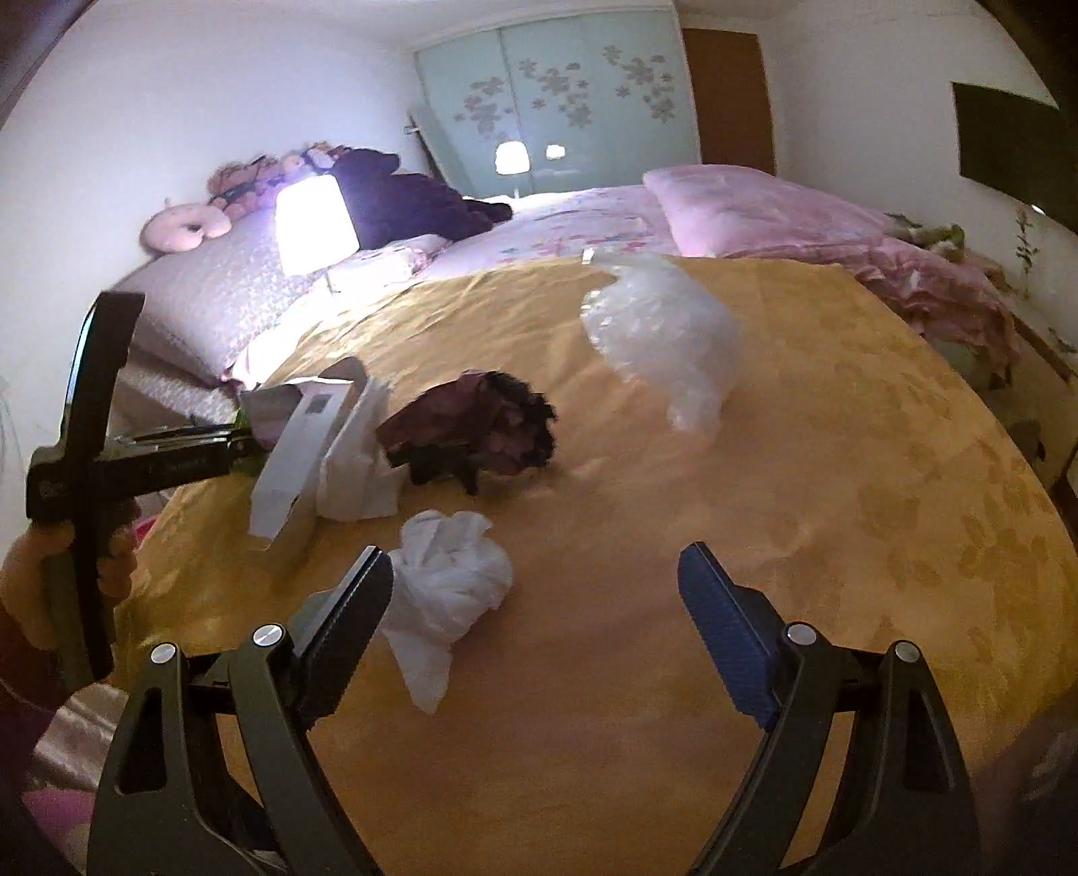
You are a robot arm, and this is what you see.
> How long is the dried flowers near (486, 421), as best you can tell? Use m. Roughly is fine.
about 0.08 metres
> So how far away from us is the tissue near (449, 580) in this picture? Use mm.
about 124 millimetres
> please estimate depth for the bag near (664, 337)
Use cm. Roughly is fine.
about 18 centimetres
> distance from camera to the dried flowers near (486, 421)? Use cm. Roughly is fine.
about 18 centimetres
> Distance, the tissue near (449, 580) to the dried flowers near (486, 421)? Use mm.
about 78 millimetres
